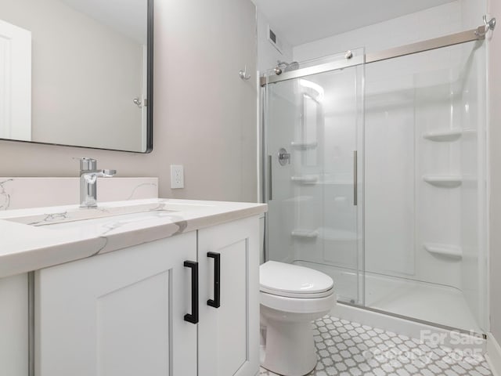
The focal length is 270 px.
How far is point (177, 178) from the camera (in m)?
1.278
